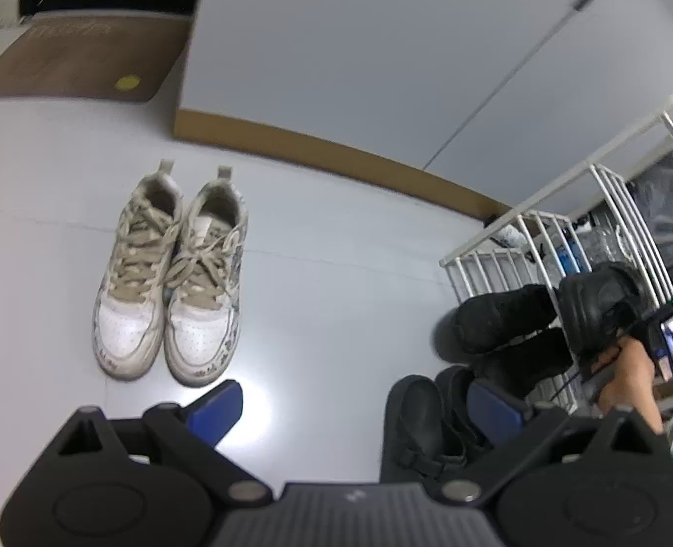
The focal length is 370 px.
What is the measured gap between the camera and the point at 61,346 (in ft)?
1.288

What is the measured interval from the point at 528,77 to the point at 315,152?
411 mm

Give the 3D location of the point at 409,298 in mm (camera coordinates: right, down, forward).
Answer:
(135, 45, 666)

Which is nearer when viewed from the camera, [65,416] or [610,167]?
[65,416]

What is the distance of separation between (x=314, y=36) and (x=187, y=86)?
219mm

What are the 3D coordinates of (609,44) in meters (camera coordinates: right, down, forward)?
(0.434, -0.387, 0.374)

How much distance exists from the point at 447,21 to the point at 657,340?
503mm

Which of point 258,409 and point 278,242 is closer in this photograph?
point 258,409

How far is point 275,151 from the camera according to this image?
65.7 centimetres

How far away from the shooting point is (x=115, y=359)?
38.0 centimetres

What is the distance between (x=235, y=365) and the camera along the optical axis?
19.23 inches

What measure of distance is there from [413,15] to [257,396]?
579 mm

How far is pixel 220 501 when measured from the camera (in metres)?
0.056

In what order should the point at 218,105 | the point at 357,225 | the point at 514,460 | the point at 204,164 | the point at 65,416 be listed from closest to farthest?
the point at 514,460 < the point at 65,416 < the point at 218,105 < the point at 204,164 < the point at 357,225

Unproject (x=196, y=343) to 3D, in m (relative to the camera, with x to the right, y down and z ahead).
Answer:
(-0.177, 0.086, 0.428)

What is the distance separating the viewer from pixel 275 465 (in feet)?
1.457

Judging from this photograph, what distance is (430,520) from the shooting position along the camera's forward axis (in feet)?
0.158

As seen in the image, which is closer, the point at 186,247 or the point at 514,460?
the point at 514,460

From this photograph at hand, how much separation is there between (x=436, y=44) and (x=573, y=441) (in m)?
0.541

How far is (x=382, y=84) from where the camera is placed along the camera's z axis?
521 millimetres

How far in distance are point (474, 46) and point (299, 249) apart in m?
0.441

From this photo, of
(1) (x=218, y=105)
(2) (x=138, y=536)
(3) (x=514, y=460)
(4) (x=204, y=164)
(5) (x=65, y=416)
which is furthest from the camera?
(4) (x=204, y=164)

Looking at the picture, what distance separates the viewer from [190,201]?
0.572 metres
